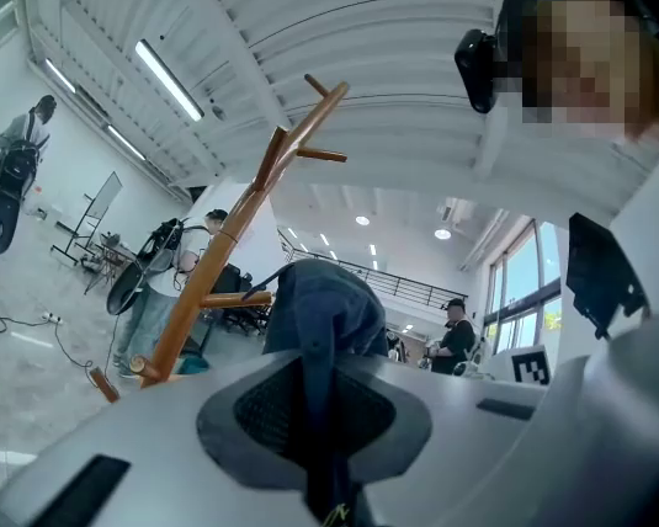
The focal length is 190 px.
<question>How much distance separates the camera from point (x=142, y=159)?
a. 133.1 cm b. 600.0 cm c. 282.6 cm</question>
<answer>c</answer>
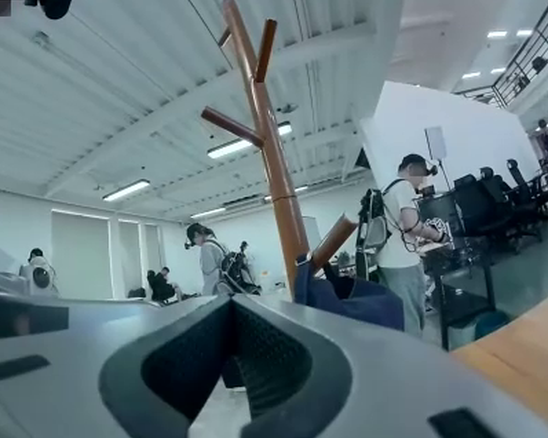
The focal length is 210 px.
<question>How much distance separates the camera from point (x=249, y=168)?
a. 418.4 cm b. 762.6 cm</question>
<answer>a</answer>
